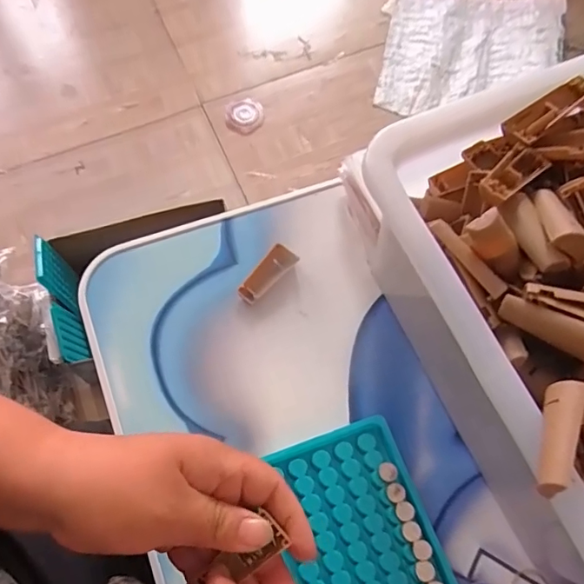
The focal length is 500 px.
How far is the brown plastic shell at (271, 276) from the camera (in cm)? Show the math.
Edge pixels: (289, 249), (244, 302)
Physical size: about 5.1 cm
Apparent size = sqrt((289 - 244)^2 + (302 - 249)^2) = 70 px
Distance from the camera = focal length * physical size / apparent size = 500 * 5.1 / 70 = 36.4 cm
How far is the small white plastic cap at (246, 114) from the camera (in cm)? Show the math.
Edge pixels: (224, 116), (264, 116)
Physical size: about 8.3 cm
Apparent size = 264 - 224 = 40 px
Distance from the camera = focal length * physical size / apparent size = 500 * 8.3 / 40 = 103.8 cm
